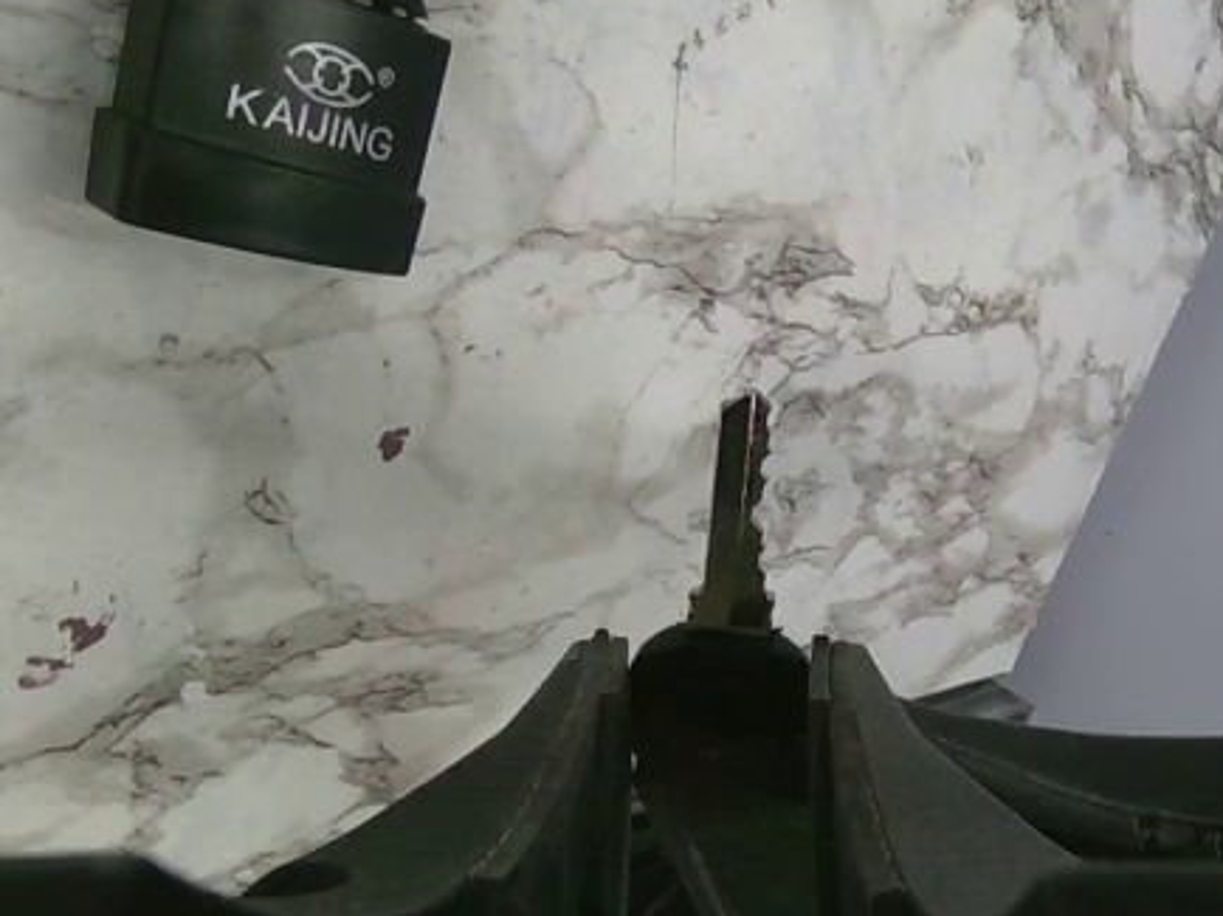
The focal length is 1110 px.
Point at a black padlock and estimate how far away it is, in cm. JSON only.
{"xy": [269, 125], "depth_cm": 19.2}
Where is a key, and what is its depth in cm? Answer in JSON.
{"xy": [731, 598], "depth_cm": 14.7}
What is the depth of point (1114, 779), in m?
0.179
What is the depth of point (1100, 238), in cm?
49.6
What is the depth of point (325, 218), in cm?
20.6
